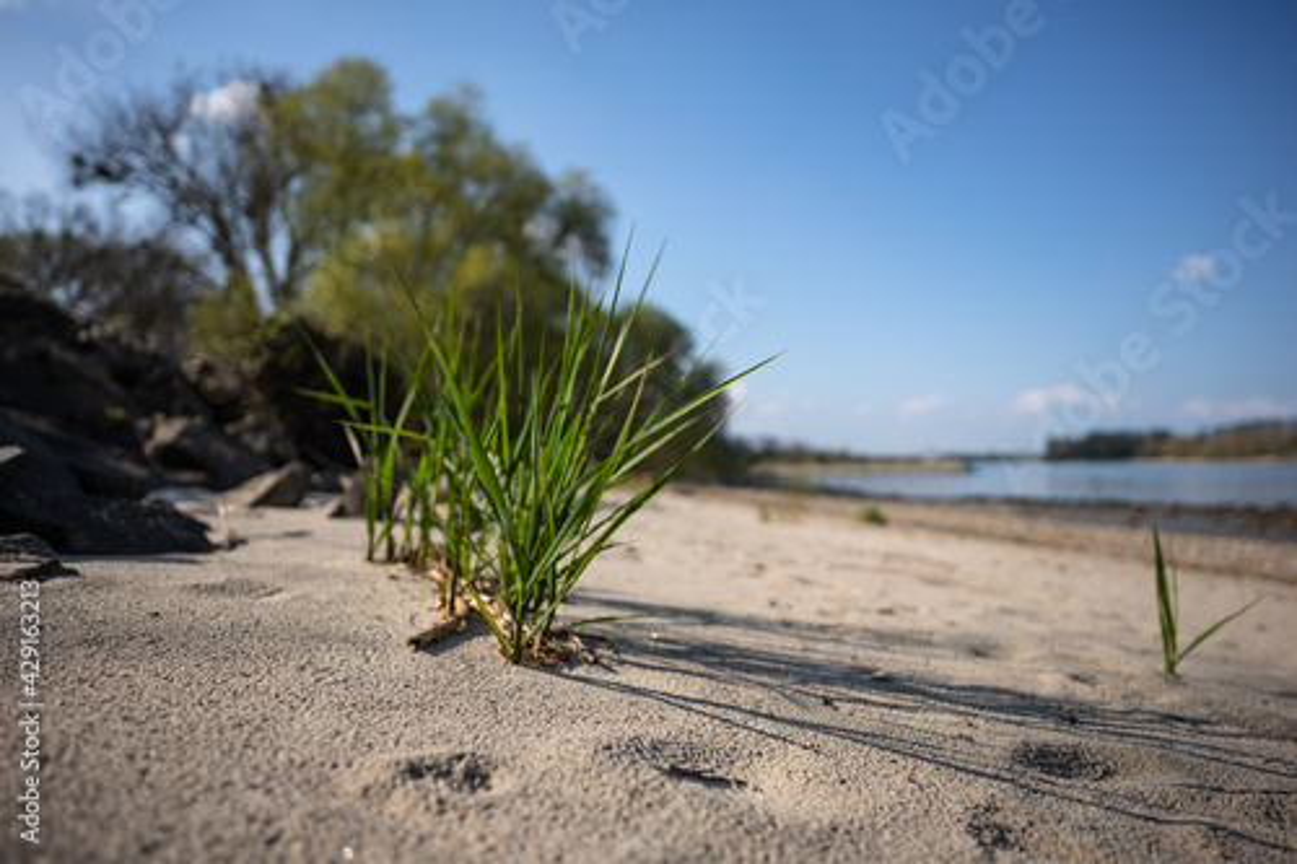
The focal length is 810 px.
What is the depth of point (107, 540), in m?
1.731
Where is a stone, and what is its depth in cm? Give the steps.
Position in the image: (130, 528)
Edges: (66, 522), (206, 535)
Size in pixels = sqrt((206 - 66)**2 + (535 - 522)**2) = 141 px
Actual size ~ 31.1 cm
Distance from the camera = focal length * actual size / size in pixels = 810 * 31.1 / 141 = 178.7 cm
